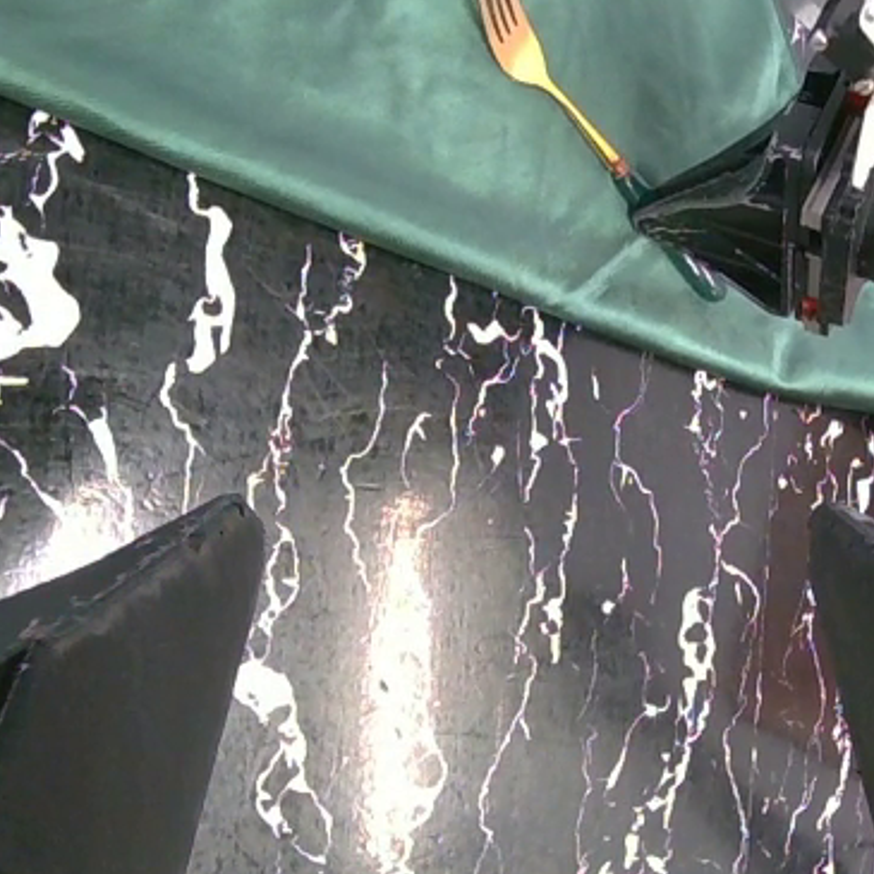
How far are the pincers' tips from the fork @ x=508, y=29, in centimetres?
Around 27.4 centimetres, I'd say.
